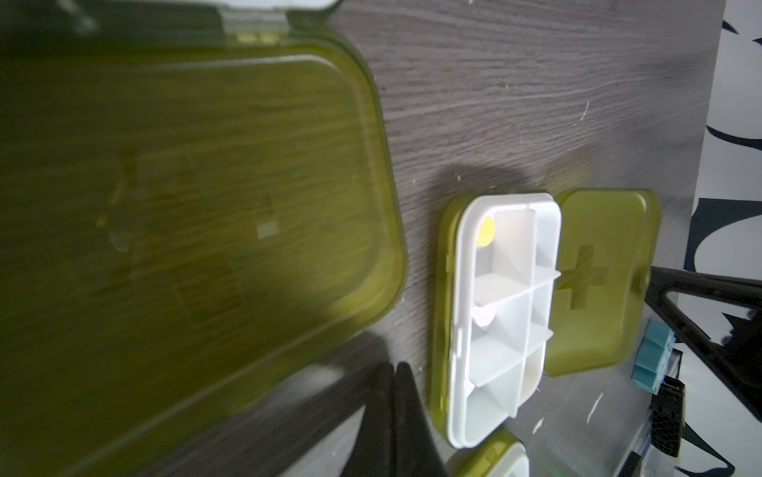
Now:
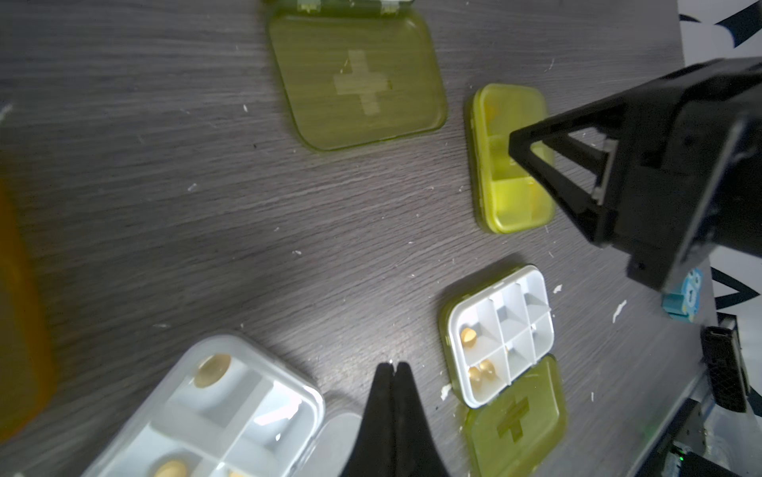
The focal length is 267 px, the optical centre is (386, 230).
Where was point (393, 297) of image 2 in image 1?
out of view
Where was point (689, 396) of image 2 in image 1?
[634, 447]
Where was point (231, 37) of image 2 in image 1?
out of view
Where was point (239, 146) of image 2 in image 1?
out of view
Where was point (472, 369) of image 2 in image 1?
out of view
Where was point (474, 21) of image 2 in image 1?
[484, 32]
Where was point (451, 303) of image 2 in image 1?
out of view
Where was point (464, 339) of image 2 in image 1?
out of view
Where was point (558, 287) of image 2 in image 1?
[539, 421]
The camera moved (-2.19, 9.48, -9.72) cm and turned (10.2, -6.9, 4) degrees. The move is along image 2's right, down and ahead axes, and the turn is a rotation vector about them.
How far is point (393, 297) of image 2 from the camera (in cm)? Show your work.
Same point in image 1: out of view, so can't triangulate
Depth by eye ~ 16.4 cm
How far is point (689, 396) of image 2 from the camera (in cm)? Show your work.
Same point in image 1: (634, 447)
Lens distortion: small, but non-square pixels can throw off triangulation
Depth by eye ~ 36.5 cm
